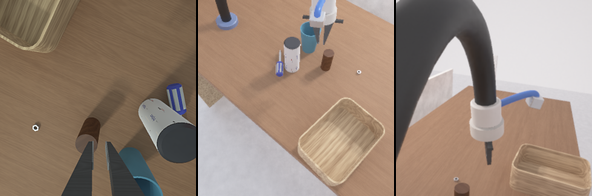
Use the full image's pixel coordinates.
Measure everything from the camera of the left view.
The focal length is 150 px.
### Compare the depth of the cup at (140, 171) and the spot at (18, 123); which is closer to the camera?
Looks like the cup at (140, 171).

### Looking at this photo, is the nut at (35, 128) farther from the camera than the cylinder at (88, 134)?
yep

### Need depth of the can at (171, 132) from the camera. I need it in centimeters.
Roughly 18.0 centimeters from the viewpoint.

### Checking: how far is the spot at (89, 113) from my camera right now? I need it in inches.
Somewhere near 12.8 inches.

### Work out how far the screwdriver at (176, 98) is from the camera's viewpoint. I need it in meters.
The screwdriver at (176, 98) sits about 0.277 meters away.

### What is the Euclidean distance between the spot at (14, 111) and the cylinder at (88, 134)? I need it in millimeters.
That's roughly 194 millimeters.

